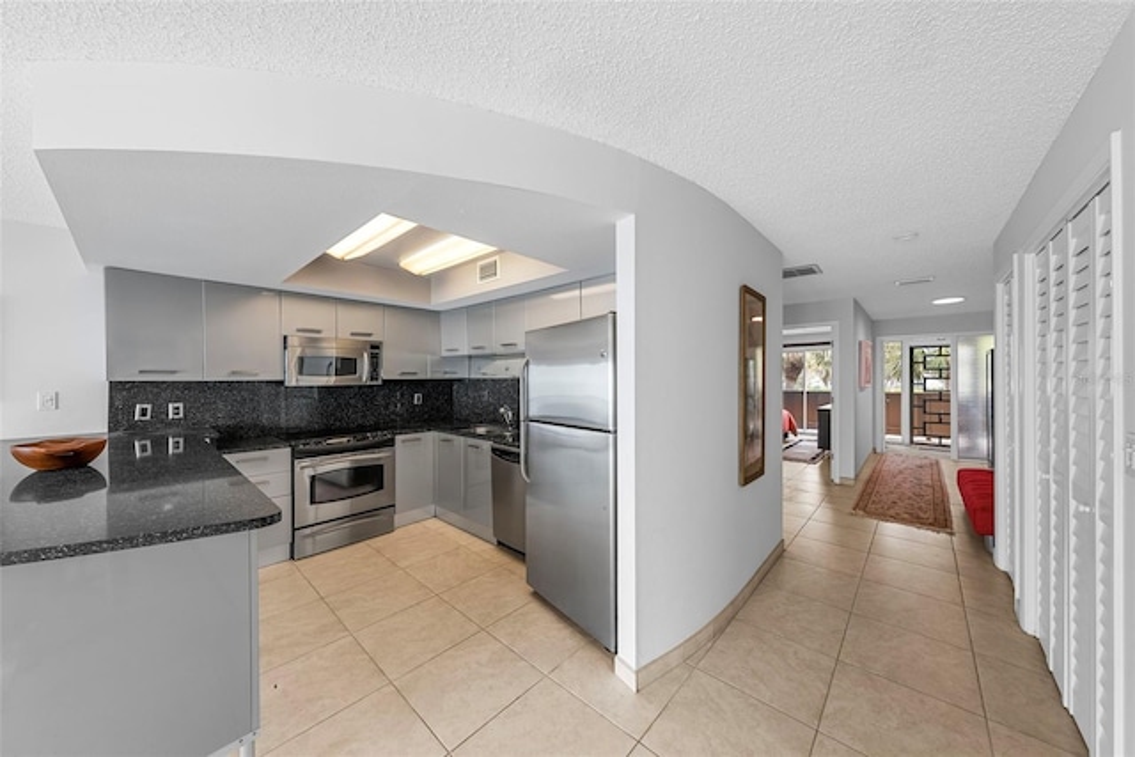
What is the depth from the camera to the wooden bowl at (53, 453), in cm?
168.8
